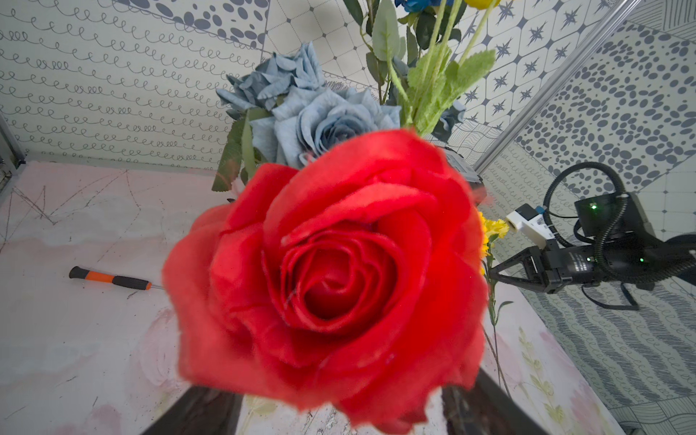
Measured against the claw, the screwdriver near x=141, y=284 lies left.
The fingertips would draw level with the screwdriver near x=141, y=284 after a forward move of 0.21 m.
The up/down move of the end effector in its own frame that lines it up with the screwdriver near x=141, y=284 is 0.16 m down.
